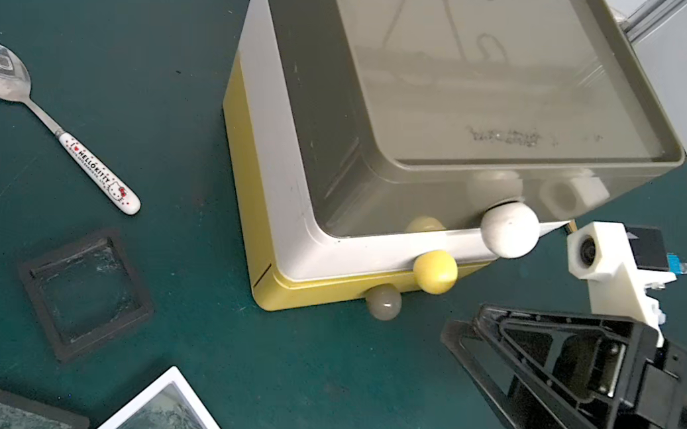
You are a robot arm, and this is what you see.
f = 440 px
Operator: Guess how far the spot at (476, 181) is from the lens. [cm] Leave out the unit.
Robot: 21
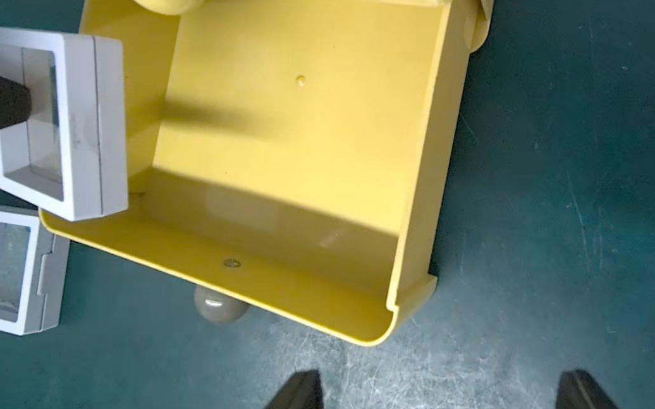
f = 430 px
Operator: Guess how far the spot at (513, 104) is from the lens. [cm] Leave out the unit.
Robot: 20
